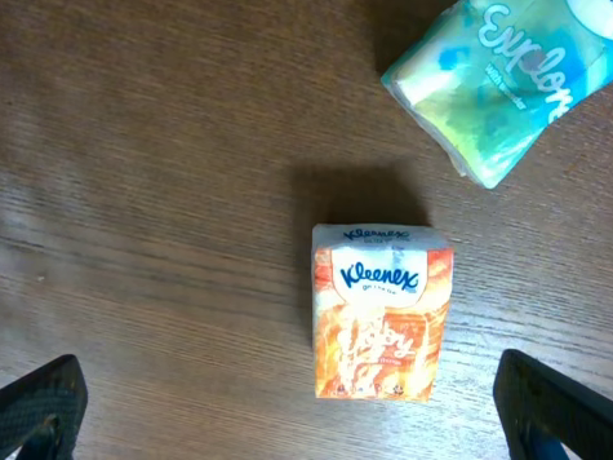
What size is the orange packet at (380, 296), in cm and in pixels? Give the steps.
True size ~ 7.4 cm
Endpoints: (377, 398), (383, 225)
Apparent size = sqrt((383 - 377)**2 + (398 - 225)**2) = 173 px
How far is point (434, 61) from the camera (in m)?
0.131
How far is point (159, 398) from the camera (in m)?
0.221
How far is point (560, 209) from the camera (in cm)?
17.6
